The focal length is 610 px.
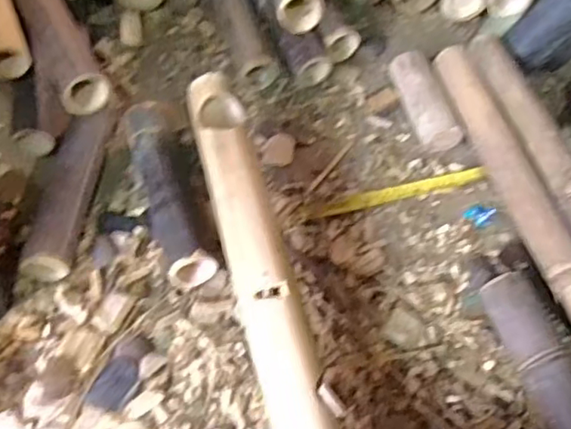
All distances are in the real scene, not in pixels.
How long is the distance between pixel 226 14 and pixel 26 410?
600 millimetres

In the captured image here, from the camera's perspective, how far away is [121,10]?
946mm

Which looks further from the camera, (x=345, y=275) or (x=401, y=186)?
(x=401, y=186)

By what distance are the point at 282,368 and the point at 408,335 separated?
0.595 ft

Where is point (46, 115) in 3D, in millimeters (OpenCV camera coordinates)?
(-296, -123, 750)

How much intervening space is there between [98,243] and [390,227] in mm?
368

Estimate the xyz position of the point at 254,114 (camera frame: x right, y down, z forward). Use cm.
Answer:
(-4.5, -14.6, 88.6)

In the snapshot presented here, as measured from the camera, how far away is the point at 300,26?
0.823 metres

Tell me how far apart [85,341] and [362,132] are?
1.530ft

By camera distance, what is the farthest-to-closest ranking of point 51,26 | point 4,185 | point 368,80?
point 368,80 → point 4,185 → point 51,26

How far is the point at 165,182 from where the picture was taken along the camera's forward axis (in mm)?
721

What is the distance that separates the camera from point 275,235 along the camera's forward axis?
0.650 m

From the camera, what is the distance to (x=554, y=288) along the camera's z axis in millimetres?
704

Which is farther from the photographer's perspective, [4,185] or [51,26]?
[4,185]

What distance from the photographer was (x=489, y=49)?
805 mm

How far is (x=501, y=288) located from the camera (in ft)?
2.236

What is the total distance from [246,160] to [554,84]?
0.525 m

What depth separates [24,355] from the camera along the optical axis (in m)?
0.672

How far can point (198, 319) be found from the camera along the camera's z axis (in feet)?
2.282

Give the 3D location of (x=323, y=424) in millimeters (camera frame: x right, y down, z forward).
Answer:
(34, 188, 545)

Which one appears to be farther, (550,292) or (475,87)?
(475,87)

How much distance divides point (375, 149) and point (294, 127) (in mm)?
120

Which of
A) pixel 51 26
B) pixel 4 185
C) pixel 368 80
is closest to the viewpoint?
pixel 51 26
